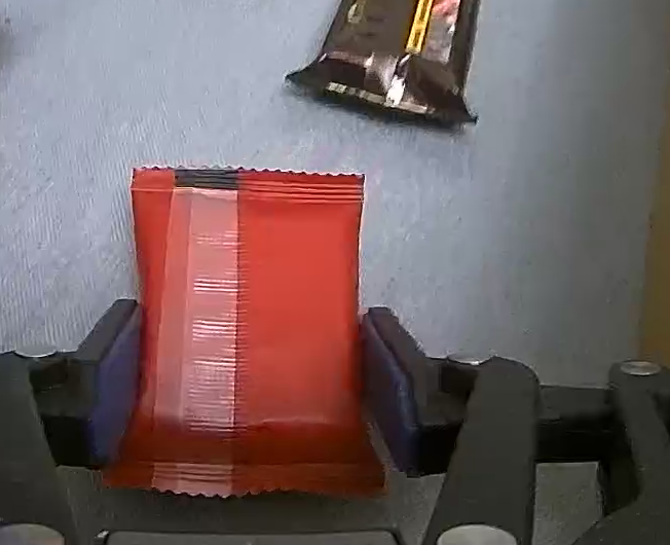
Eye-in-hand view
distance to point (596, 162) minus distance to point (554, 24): -1.5 inches
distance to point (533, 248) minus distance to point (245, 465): 2.8 inches
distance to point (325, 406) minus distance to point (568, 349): -1.9 inches
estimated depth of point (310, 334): 5.7 inches
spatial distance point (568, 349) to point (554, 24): 5.2 inches
